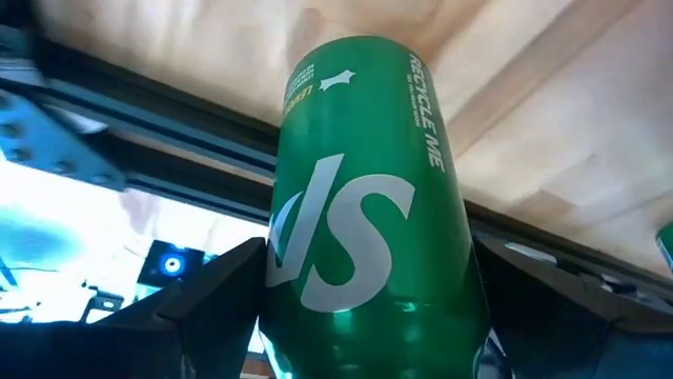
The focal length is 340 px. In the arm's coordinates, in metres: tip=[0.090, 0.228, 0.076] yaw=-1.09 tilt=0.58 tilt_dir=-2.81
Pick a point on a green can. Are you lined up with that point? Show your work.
Green can: at (362, 200)
Where the gripper would land: (379, 89)
Error right in the image ≈ -0.004 m
Error up in the image ≈ 0.029 m (as if seen from straight overhead; perspective puts the point's pixel below the landing spot)
Image right, in the arm's axes = (cos(yaw), sin(yaw)) = (cos(-1.09), sin(-1.09)) = (0.462, -0.887)
Image up, in the arm's axes = (-sin(yaw), cos(yaw)) = (0.887, 0.462)
Move = error right × image right + error up × image up = -0.004 × (0.462, -0.887) + 0.029 × (0.887, 0.462) = (0.024, 0.017) m
Target = tip + move = (0.090, 0.228) + (0.024, 0.017) = (0.114, 0.245) m
Length of the move = √(0.024² + 0.017²) = 0.029 m
Lined up (within 0.02 m)? 0.029 ≥ 0.02, so no
